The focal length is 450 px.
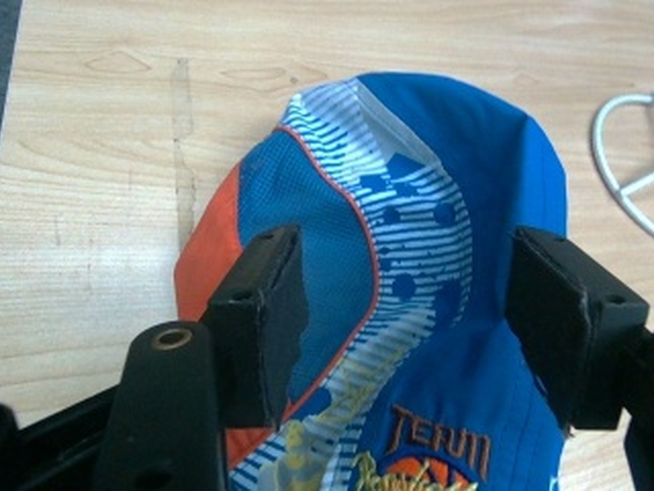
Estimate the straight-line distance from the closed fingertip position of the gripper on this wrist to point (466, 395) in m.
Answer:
0.045

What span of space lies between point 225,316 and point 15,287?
160mm

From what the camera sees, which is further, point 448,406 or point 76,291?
point 76,291

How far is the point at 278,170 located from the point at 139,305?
8.3 cm

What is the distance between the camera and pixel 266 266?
87 millimetres

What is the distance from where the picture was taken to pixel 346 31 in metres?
0.294

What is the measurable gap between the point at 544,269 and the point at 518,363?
47mm

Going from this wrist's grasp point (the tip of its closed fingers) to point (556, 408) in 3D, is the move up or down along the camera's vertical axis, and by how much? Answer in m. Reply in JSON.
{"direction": "down", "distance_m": 0.028}

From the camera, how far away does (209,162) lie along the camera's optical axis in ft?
0.761

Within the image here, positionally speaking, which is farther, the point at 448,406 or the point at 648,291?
the point at 648,291

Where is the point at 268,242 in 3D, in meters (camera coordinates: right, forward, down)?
(-0.012, 0.098, -0.001)

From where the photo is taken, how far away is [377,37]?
0.297m

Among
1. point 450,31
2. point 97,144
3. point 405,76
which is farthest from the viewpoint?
point 450,31

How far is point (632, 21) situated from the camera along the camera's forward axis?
367 mm

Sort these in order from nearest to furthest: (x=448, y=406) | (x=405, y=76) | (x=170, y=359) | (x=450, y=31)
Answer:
(x=170, y=359) < (x=448, y=406) < (x=405, y=76) < (x=450, y=31)

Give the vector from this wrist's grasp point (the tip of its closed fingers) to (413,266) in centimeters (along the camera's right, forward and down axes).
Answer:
(1.6, 7.0, 0.7)

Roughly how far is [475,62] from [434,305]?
8.42 inches

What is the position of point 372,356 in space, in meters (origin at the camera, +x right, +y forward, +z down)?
(0.017, 0.159, 0.040)

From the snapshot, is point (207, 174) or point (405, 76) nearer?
point (405, 76)

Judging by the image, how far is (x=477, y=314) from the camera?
0.141m

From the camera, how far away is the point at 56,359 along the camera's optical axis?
0.598ft

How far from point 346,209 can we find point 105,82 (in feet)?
0.512

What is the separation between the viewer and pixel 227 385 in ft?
0.255

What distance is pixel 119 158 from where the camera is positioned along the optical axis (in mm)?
225

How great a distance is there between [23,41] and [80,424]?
252mm

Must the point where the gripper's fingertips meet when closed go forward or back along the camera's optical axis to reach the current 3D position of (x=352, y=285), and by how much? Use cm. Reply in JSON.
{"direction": "forward", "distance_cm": 7.1}

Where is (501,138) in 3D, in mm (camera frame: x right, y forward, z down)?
(61, 149, -37)
